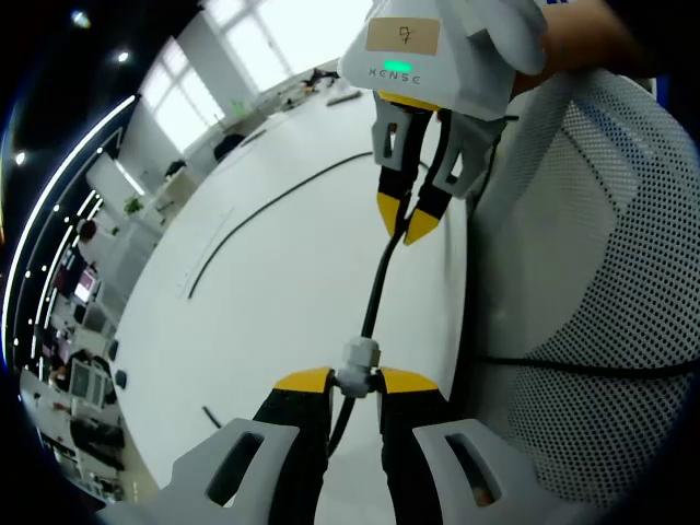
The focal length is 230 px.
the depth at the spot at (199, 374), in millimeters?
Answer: Close to 286 mm.
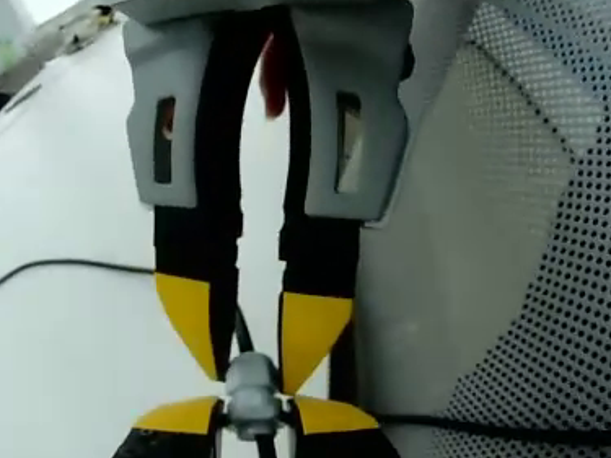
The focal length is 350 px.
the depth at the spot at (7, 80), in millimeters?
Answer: Close to 1588 mm.
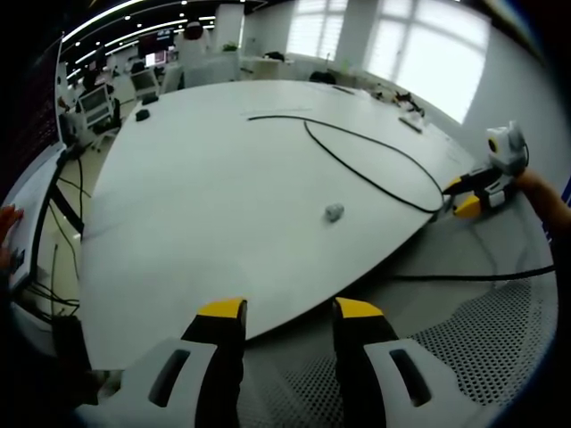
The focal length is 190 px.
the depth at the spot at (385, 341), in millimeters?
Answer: Close to 61 mm.
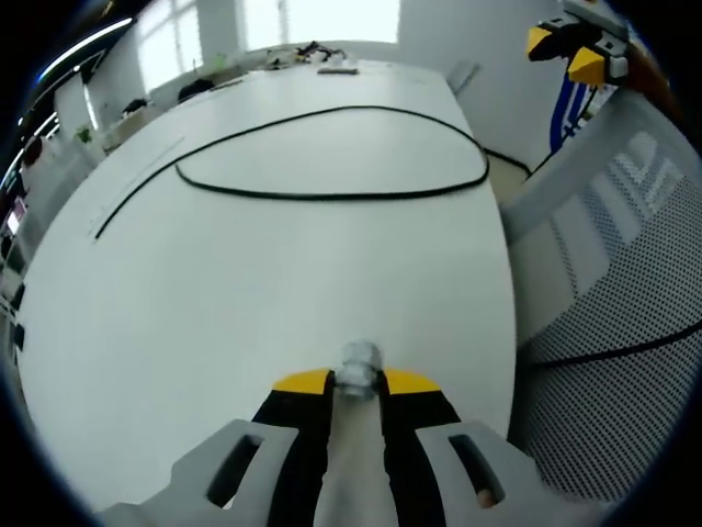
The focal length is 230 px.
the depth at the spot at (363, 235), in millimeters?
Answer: Close to 183 mm.
